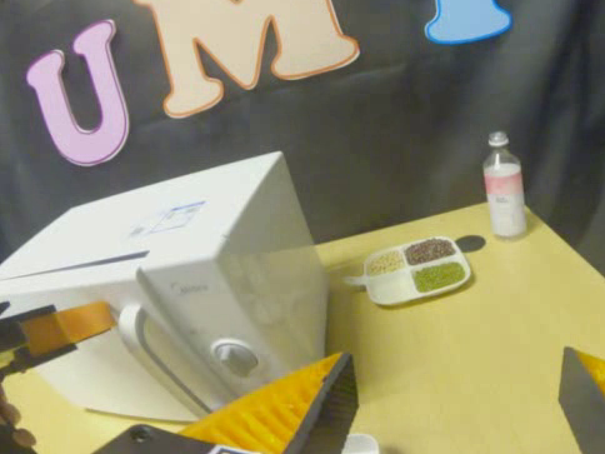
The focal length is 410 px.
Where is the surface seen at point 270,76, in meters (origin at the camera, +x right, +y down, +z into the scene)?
(-0.071, -0.288, 0.657)

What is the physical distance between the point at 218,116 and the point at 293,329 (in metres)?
0.473

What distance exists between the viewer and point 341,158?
716mm

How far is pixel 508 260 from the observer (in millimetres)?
533

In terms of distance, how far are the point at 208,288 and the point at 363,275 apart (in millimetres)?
352

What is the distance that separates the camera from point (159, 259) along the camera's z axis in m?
0.321

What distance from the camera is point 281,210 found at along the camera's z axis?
50.0 cm

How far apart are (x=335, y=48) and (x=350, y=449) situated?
64.9cm

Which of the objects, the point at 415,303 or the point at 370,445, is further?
the point at 415,303

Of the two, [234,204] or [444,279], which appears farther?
[444,279]

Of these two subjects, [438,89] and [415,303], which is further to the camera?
[438,89]

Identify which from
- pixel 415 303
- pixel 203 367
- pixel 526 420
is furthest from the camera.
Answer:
pixel 415 303

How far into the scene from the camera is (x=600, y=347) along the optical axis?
0.319m

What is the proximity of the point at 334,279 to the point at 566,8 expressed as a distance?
69.1 cm

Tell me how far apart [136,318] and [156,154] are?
522mm

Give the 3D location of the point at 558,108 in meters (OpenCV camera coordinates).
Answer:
(0.471, -0.259, 0.610)

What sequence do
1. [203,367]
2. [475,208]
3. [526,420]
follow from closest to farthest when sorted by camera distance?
[526,420] < [203,367] < [475,208]

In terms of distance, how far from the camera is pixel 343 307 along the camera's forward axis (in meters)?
0.584

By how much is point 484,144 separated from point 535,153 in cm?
11.2

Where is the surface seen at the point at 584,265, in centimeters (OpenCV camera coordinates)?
(37.8, 7.0, 44.6)

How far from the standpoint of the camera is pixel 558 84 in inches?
22.98

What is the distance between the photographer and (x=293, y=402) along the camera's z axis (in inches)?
4.53

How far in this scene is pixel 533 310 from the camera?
42.3 cm
